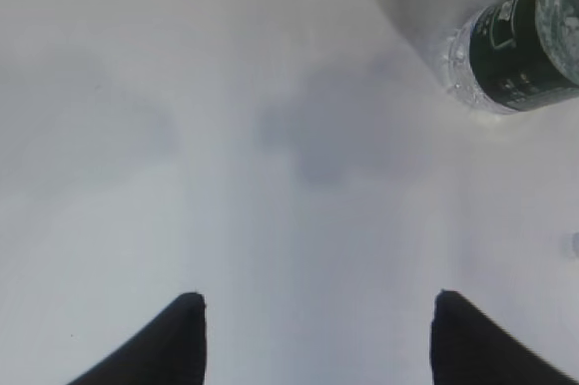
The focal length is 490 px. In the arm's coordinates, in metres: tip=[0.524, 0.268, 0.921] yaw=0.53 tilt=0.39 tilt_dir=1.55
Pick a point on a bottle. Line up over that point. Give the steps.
Bottle: at (551, 44)
Where the gripper would land: (258, 246)
Offset right in the picture ≈ 0.109 m
Offset up in the picture ≈ 0.093 m
Picture right, in the arm's axes = (cos(yaw), sin(yaw)) = (cos(0.53), sin(0.53)) = (0.863, 0.506)
Picture up, in the arm's axes = (-sin(yaw), cos(yaw)) = (-0.506, 0.863)
Move = offset right × picture right + offset up × picture up = 0.109 × (0.863, 0.506) + 0.093 × (-0.506, 0.863) = (0.047, 0.135) m
New position = tip + move = (0.524, 0.268) + (0.047, 0.135) = (0.571, 0.403) m
Length of the move = √(0.047² + 0.135²) = 0.143 m
Lined up before the move (within 0.02 m)? 0.143 ≥ 0.02, so no
